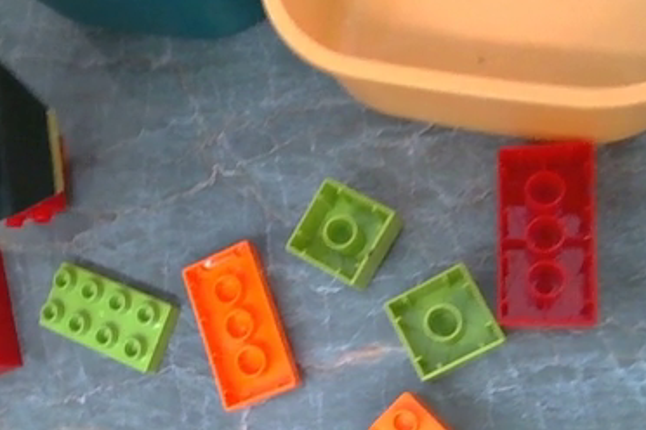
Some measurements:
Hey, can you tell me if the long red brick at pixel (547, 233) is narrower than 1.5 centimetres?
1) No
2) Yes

1

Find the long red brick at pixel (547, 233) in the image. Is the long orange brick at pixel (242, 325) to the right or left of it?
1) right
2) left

2

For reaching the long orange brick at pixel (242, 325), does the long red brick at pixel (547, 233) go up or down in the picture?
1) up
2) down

2

